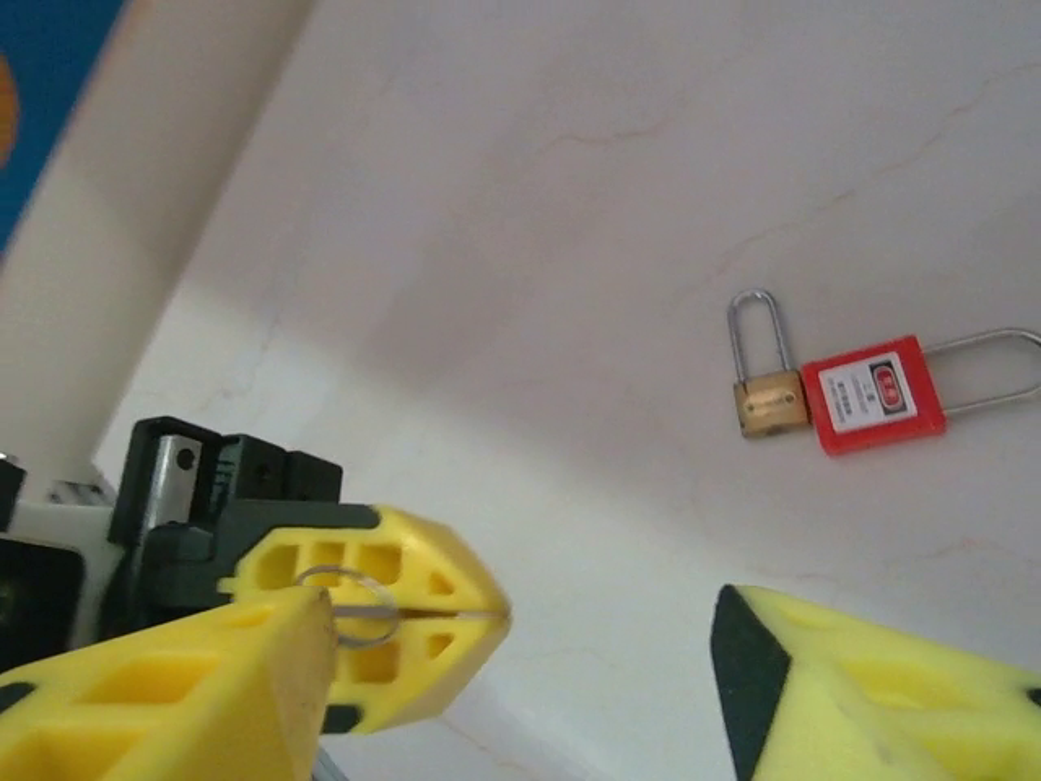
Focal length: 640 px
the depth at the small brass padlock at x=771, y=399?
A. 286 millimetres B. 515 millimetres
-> A
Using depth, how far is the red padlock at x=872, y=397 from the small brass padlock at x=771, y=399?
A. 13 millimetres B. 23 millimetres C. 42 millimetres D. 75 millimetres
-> C
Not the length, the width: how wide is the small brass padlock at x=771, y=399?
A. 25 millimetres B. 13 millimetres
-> A
